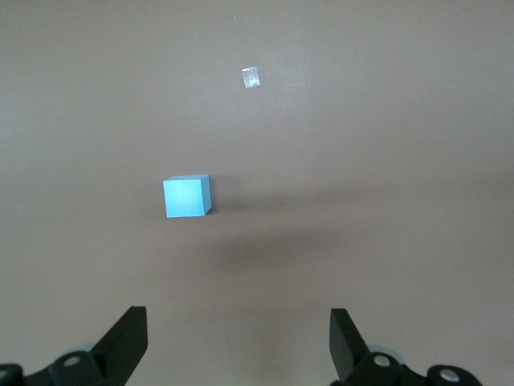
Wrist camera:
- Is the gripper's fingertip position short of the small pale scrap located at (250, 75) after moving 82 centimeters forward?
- No
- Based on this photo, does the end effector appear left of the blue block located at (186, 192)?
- No
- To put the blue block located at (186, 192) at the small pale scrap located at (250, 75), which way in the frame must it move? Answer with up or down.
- Up
